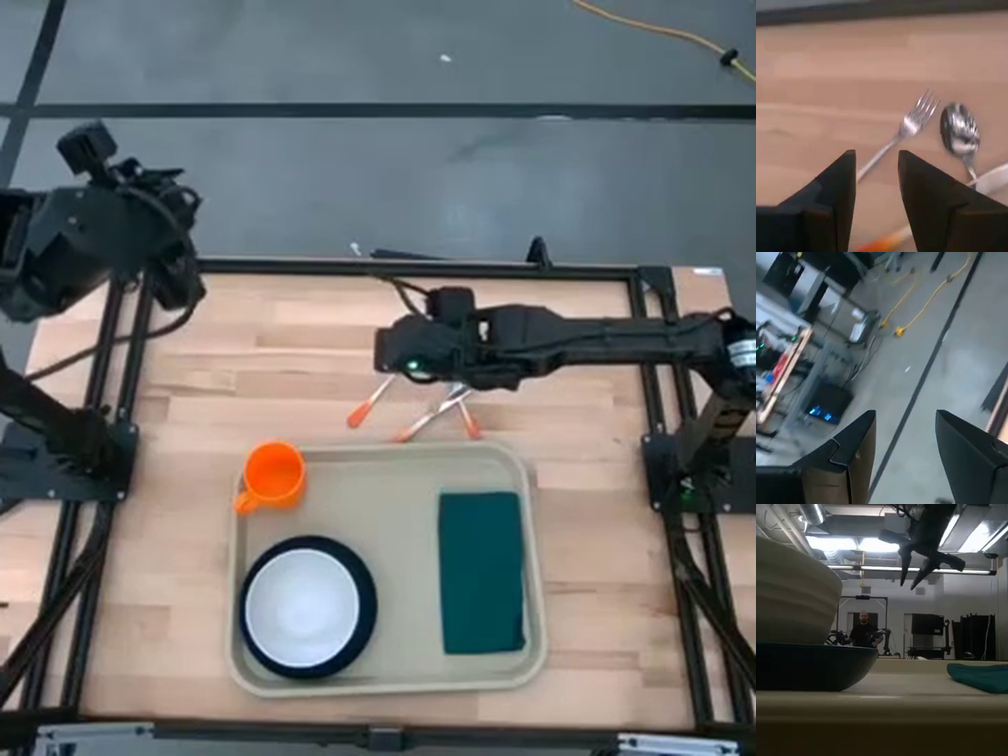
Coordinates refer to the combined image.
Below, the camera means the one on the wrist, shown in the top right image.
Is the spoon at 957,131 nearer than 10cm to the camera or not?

Nope.

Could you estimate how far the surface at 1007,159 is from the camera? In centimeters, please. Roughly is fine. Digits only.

26

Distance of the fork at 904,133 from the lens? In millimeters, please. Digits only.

291

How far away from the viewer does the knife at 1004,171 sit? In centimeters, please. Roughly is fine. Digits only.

25

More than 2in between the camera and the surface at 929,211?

Yep.

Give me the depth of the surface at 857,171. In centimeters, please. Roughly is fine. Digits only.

29

